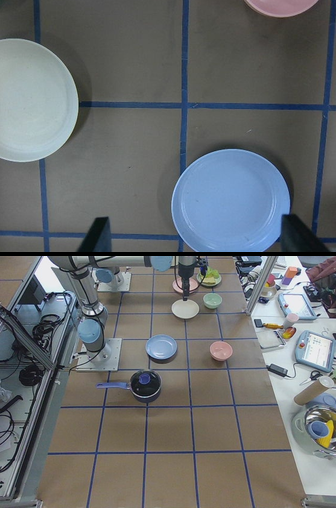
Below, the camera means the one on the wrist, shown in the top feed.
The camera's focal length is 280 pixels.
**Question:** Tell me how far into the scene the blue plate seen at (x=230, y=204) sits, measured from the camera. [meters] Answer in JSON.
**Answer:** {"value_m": 0.494}

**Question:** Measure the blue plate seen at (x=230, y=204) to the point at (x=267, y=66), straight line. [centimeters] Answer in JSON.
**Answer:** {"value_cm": 24.5}

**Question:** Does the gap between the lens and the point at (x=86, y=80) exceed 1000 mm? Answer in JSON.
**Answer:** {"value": false}

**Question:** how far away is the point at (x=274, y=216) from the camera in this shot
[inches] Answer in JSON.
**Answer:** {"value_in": 19.2}

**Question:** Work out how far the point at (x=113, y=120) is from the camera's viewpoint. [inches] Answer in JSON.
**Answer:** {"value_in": 18.9}

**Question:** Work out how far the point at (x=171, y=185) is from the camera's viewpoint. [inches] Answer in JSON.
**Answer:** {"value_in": 19.5}

